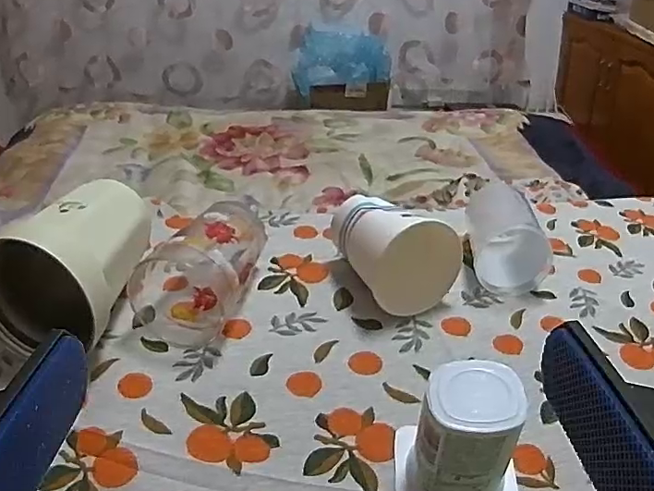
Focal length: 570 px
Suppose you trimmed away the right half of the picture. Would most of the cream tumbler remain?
Yes.
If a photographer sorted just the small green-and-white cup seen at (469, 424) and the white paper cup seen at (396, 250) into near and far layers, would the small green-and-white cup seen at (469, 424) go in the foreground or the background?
The foreground.
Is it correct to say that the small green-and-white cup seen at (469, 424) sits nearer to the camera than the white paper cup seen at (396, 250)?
Yes.
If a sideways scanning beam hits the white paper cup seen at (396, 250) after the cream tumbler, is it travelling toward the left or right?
Right.
